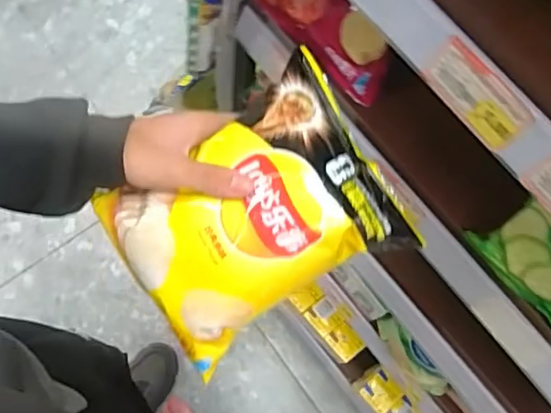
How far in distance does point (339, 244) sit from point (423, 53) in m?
0.14

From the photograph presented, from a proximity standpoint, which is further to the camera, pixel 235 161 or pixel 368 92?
pixel 368 92

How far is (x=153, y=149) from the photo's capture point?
0.40 meters

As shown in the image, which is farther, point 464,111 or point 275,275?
point 275,275

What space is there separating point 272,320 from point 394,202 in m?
0.99

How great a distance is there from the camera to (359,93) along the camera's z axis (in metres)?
0.55

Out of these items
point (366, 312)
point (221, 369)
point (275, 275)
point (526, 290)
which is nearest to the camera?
point (275, 275)

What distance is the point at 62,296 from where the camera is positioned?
140.5 centimetres

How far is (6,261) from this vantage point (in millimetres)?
1378

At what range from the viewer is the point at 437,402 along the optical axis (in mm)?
926

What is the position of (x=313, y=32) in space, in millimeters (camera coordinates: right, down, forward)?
(36, -165, 541)

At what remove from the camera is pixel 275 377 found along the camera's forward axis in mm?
1367

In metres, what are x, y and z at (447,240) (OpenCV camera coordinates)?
(0.155, 0.031, 0.514)

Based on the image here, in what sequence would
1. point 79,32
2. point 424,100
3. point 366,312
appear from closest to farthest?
point 424,100, point 366,312, point 79,32

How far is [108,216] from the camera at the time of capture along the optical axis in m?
0.44

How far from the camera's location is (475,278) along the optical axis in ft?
1.67

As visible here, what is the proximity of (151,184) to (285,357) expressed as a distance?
3.407 ft

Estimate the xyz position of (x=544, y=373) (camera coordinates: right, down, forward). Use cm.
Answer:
(23.6, 14.6, 50.2)

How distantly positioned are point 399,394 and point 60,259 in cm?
86.3

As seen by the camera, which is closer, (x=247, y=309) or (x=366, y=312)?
(x=247, y=309)

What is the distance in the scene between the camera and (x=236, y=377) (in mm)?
1355

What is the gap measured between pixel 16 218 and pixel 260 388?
73.9 centimetres

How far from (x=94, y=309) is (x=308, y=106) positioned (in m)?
1.14
